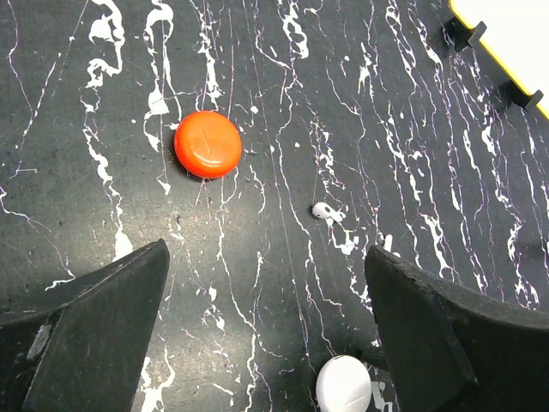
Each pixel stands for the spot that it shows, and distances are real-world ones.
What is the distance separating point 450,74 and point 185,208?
1.324 ft

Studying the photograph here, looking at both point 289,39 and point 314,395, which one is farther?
point 289,39

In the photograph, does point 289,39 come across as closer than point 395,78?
Yes

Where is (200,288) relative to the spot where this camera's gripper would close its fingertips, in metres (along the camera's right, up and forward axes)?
(-0.046, -0.038, 0.089)

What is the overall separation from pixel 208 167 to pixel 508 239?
424 mm

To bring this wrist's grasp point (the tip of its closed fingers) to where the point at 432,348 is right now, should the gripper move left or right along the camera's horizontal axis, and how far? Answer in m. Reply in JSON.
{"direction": "right", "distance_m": 0.044}

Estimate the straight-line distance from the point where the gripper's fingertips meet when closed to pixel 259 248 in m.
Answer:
0.118

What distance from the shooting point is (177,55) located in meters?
0.259

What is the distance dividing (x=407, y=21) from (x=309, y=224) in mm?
309

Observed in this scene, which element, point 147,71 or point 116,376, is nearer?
point 116,376

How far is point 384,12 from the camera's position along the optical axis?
395 mm

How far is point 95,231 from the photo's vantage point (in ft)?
0.698

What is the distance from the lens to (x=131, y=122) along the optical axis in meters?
0.235

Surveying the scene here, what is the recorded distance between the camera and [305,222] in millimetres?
291

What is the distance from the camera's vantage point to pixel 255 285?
0.259 metres

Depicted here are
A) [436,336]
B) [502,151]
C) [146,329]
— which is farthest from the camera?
[502,151]

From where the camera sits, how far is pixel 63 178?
0.685 ft

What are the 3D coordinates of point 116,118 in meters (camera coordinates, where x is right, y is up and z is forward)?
(-0.105, 0.062, 0.230)

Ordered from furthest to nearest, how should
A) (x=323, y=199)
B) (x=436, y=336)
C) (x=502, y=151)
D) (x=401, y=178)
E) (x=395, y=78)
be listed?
(x=502, y=151), (x=395, y=78), (x=401, y=178), (x=323, y=199), (x=436, y=336)

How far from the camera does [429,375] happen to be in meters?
0.087

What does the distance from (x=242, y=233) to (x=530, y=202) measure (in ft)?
1.532

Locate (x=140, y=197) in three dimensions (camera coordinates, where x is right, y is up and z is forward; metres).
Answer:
(-0.087, 0.007, 0.229)

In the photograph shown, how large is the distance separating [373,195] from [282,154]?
0.108m

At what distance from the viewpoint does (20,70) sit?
0.679 feet

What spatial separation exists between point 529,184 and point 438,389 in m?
0.549

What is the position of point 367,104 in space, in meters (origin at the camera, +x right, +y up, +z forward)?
(0.105, 0.110, 0.355)

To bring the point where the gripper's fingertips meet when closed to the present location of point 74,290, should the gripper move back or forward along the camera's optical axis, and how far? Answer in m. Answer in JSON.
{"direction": "back", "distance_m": 0.059}
